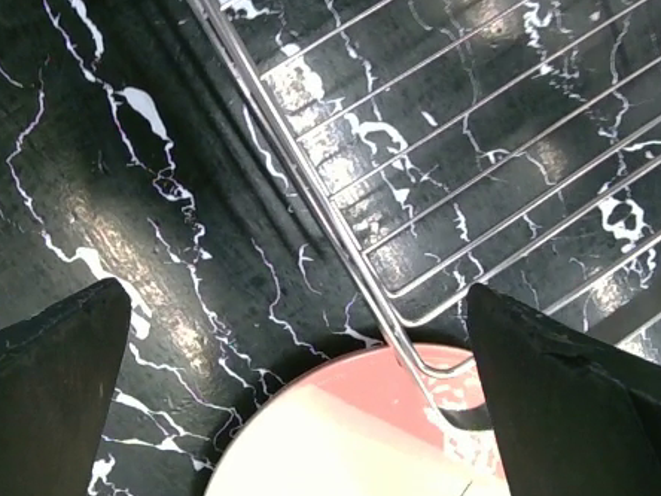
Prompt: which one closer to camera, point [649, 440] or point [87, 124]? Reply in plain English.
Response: Of point [649, 440] and point [87, 124], the lower depth value goes to point [649, 440].

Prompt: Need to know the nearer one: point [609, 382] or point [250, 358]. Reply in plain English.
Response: Of point [609, 382] and point [250, 358], the camera is closer to point [609, 382].

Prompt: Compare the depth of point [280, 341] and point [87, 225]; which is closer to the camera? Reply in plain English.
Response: The nearer to the camera, of point [280, 341] and point [87, 225], is point [87, 225].

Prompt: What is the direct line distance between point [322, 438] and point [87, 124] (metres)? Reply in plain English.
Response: The distance from point [322, 438] to point [87, 124] is 0.195 m.

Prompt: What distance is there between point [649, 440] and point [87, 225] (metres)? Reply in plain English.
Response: Point [87, 225] lies at a distance from point [649, 440] of about 0.231 m.

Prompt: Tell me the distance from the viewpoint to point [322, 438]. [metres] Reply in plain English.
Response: From the look of it, point [322, 438] is 0.310 m from the camera.

